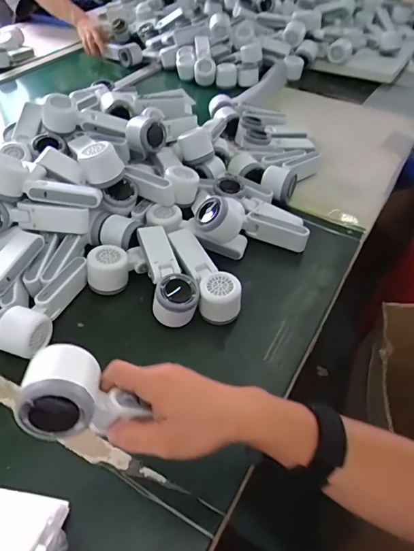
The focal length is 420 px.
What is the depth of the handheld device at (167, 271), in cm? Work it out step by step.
Endpoints: (159, 226), (180, 327)
Real size ≈ 15.1 cm
Apparent size = sqrt((180 - 159)^2 + (327 - 226)^2) = 103 px
Depth = focal length * real size / apparent size = 420 * 15.1 / 103 = 61.6 cm
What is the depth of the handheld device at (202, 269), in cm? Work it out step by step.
Endpoints: (187, 228), (228, 323)
Real size ≈ 15.2 cm
Apparent size = sqrt((228 - 187)^2 + (323 - 228)^2) = 103 px
Depth = focal length * real size / apparent size = 420 * 15.2 / 103 = 62.0 cm
